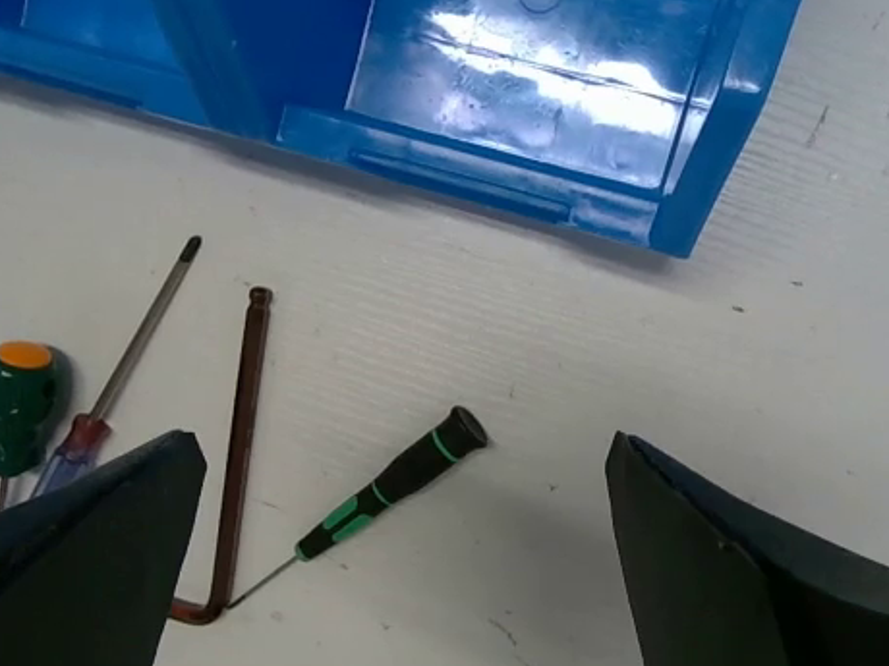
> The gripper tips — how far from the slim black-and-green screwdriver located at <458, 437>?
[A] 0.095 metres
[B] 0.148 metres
[B]
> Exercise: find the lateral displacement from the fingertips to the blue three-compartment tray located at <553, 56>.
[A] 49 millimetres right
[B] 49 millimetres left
[A]
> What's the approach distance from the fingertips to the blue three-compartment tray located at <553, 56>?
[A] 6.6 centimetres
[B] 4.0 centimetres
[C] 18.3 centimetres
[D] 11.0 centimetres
[C]
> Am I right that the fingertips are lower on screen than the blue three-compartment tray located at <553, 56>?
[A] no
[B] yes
[B]
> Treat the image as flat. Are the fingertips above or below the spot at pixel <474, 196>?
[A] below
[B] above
[A]
